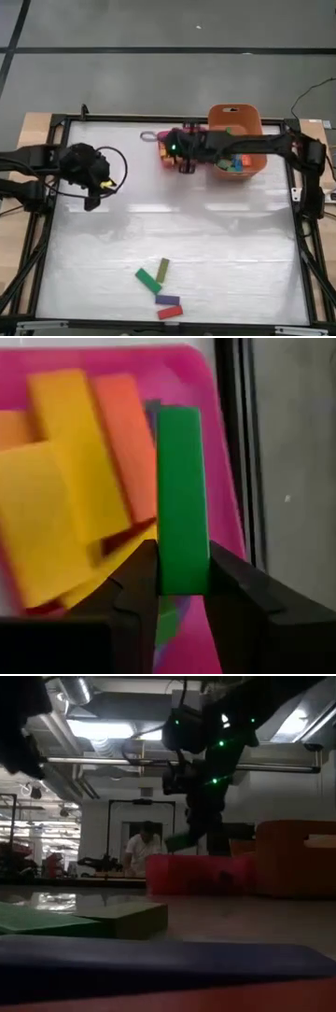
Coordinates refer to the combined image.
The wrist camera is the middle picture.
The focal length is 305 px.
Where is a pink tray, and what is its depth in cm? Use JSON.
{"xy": [80, 365], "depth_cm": 13.3}
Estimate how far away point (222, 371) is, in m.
0.25
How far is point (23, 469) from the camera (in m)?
0.11
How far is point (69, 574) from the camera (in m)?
0.12
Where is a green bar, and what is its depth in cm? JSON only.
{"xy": [180, 478], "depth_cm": 9.2}
